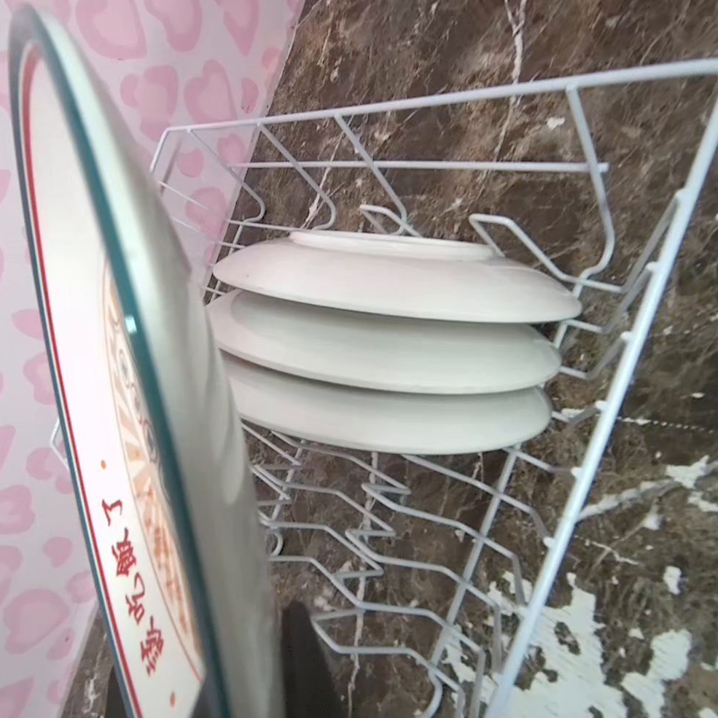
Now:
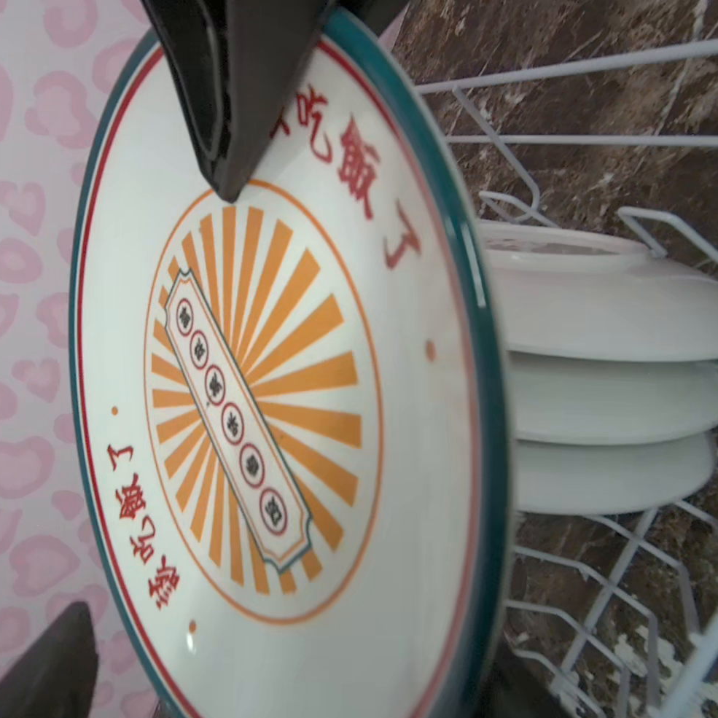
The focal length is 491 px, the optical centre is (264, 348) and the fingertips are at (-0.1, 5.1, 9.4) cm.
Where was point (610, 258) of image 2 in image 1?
[462, 250]
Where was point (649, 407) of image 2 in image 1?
[488, 363]
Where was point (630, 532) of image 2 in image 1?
[494, 489]
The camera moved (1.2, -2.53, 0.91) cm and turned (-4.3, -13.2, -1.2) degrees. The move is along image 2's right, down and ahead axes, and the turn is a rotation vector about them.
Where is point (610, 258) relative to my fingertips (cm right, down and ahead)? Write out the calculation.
In image 1: (462, 250)
Lens distortion: small
Corrected for the turn = (462, 250) rotated by (4.3, 13.2, 1.2) degrees = (619, 201)
Disparity in y = 201 - 258 = -57 px
Pixels from centre = 201 - 348 = -147 px
Depth = (focal length * move down - pixels from centre * move ahead) / disparity = (491 * (-2.53) - (-147) * 0.91) / (-57) = (-1242.23 - (-133.77)) / (-57) = -1108.46 / (-57) = 19.4 cm
Right of the camera: about 13.7 cm
Down from the camera: about -3.4 cm
From the fingertips = (right, down, depth) - fingertips = (13.7, -3.4, 19.4) - (-0.1, 5.1, 9.4) = (13.8, -8.5, 10.0) cm
Would closing now pinch that exact spot? no
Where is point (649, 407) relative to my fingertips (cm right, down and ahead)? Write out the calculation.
In image 1: (488, 363)
Lens distortion: small
Corrected for the turn = (488, 363) rotated by (4.3, 13.2, 1.2) degrees = (644, 332)
Disparity in y = 332 - 407 = -75 px
Pixels from centre = 332 - 348 = -16 px
Depth = (focal length * move down - pixels from centre * move ahead) / disparity = (491 * (-2.53) - (-16) * 0.91) / (-75) = (-1242.23 - (-14.56)) / (-75) = -1227.67 / (-75) = 16.4 cm
Right of the camera: about 12.9 cm
Down from the camera: about 1.8 cm
From the fingertips = (right, down, depth) - fingertips = (12.9, 1.8, 16.4) - (-0.1, 5.1, 9.4) = (13.0, -3.3, 7.0) cm
Would closing now pinch that exact spot? no
